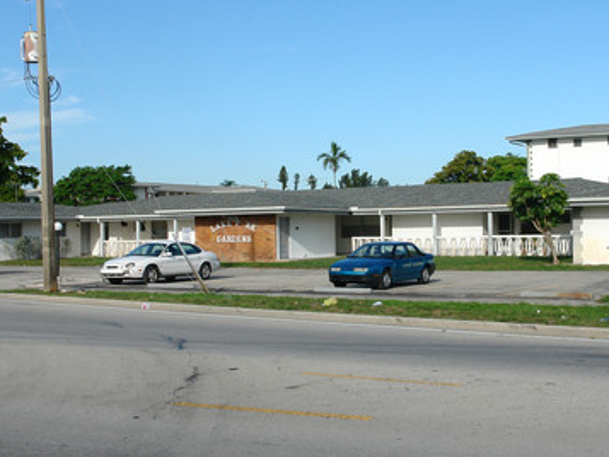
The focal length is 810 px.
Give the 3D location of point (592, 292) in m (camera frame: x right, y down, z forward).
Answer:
(7.18, 1.59, 19.80)

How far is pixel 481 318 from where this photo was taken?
15.6 m

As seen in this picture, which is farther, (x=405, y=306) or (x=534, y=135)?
(x=534, y=135)

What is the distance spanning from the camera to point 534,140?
51430 millimetres

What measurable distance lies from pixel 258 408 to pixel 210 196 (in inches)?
1517

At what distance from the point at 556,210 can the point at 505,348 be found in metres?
20.9

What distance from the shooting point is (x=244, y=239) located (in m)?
41.0

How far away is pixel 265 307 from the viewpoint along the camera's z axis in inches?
722

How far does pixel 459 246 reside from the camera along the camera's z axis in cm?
4139

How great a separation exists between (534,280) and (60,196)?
63.6 metres

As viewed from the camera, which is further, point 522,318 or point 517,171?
point 517,171

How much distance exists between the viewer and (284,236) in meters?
40.5

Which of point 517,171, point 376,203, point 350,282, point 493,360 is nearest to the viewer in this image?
point 493,360

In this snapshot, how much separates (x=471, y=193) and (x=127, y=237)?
21.2 m

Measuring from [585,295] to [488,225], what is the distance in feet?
71.1

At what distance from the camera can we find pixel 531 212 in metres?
32.2

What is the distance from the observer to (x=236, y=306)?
19.0 meters

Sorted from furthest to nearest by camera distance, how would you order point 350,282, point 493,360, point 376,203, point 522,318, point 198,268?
point 376,203, point 198,268, point 350,282, point 522,318, point 493,360

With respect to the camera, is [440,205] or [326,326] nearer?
[326,326]

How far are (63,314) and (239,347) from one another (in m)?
7.42

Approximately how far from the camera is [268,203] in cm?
3979

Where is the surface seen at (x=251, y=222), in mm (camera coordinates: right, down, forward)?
(-2616, -297, 40746)

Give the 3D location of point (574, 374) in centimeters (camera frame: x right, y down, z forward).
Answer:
(331, 179, 978)
